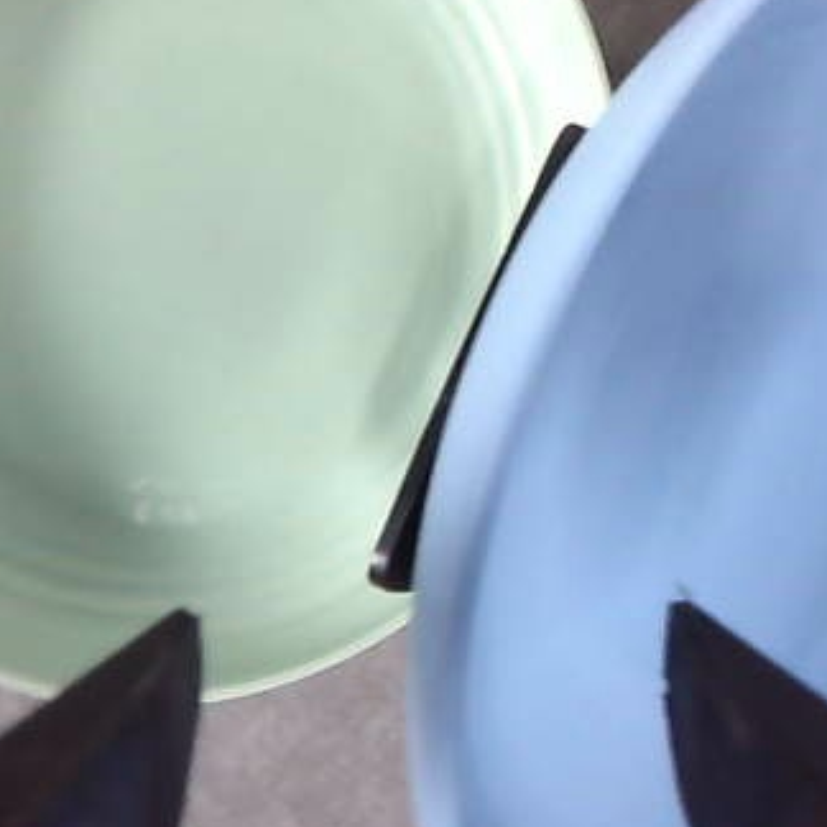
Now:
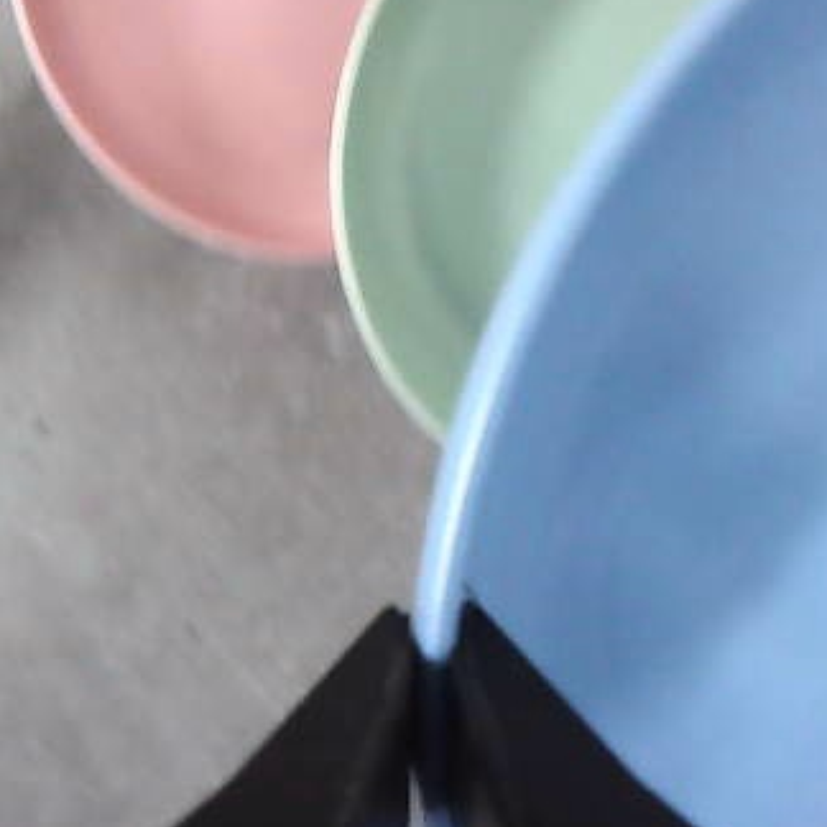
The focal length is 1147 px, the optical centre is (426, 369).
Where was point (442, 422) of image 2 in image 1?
[28, 669]
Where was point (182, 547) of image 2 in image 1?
out of view
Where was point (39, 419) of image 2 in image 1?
out of view
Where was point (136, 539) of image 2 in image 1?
out of view
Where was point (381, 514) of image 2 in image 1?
hidden
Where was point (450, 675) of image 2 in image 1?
on the gripper
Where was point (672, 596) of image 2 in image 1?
out of view
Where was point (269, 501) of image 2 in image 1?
out of view
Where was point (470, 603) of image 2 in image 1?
on the gripper
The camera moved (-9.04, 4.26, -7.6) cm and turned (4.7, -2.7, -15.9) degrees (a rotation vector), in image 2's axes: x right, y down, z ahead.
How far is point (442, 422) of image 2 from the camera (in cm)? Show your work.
Same point in image 1: (28, 669)
Lens distortion: small
With the camera's turn undone = (28, 669) rotated by (-4.7, 2.7, 15.9) degrees = (0, 650)
Shift in x = 0 - 442 = -442 px
Pixels from centre = 0 - 426 = -426 px
Depth = (focal length · move right - pixels from centre · move ahead) / shift = (1147 · (-9.04) - (-426) · (-7.6)) / (-442) = (-10368.88 - 3237.6) / (-442) = -13606.48 / (-442) = 30.8 cm
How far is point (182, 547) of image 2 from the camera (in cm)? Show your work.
Same point in image 1: out of view, so can't triangulate
Estimated depth ≈ 42.4 cm
